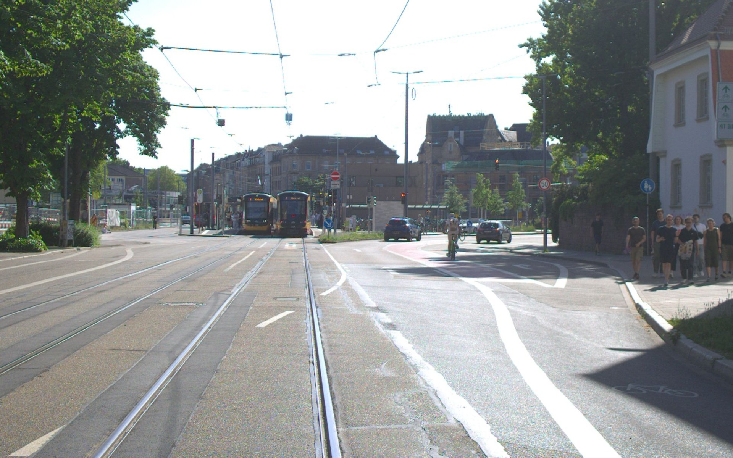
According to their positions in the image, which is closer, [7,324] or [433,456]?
[433,456]

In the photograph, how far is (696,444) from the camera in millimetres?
9082

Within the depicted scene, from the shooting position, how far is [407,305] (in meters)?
22.6

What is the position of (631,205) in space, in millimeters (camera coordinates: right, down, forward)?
(11758, -831, 57524)

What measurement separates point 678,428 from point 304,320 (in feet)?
31.8

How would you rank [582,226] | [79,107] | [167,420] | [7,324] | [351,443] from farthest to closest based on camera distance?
1. [582,226]
2. [79,107]
3. [7,324]
4. [167,420]
5. [351,443]

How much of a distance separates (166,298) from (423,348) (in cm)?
887

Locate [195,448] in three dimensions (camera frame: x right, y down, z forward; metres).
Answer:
(-1.10, 1.46, 8.56)

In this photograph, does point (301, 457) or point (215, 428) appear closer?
point (301, 457)

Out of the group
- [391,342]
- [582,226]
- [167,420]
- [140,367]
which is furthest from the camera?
[582,226]

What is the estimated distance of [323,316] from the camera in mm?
20203

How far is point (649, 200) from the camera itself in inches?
2163

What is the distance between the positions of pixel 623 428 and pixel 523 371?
157 inches

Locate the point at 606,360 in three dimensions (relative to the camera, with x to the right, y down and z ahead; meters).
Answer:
(2.87, 1.59, 15.48)

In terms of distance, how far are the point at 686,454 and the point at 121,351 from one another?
7.44m

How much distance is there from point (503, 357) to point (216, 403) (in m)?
5.13

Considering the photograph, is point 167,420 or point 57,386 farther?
point 57,386

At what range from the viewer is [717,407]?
1137 centimetres

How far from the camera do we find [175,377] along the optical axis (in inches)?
484

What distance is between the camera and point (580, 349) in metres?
16.6

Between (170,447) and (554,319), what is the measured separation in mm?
13514

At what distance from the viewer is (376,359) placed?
14.1 m

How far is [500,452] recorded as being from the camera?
847 cm
